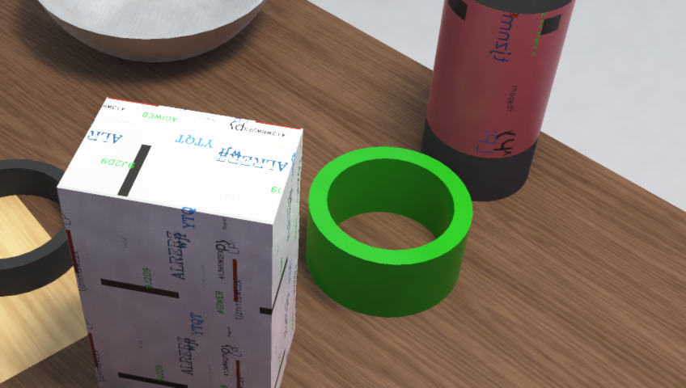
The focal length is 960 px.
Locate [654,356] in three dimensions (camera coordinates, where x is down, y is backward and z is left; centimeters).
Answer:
(9.5, -56.3, -18.2)

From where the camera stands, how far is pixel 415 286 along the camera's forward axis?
21.83 inches

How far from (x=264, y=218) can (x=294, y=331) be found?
0.539ft

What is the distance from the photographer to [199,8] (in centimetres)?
77.6

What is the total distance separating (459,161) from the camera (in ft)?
2.05

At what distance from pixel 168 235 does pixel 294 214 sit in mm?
73

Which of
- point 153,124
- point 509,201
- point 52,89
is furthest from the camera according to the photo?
point 52,89

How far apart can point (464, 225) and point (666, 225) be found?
163 mm

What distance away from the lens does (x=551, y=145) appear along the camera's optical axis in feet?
2.26

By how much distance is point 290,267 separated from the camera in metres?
0.49

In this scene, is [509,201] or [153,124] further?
[509,201]

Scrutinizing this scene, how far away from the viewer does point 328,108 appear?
2.308ft

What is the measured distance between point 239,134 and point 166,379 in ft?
0.48

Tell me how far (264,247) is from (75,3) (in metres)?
0.41

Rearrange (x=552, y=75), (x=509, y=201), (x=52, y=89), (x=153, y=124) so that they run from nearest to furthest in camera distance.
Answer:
(x=153, y=124)
(x=552, y=75)
(x=509, y=201)
(x=52, y=89)

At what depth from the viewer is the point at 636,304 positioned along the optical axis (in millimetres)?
590

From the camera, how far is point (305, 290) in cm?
58.2

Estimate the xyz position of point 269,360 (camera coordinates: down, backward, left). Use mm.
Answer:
(83, -477, 36)

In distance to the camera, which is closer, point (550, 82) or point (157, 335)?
point (157, 335)

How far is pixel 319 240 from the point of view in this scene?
0.56 m

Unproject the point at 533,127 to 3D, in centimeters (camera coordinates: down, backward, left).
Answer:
(-4.2, -61.2, -12.1)

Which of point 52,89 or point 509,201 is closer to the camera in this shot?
point 509,201

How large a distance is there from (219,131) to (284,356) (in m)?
0.15
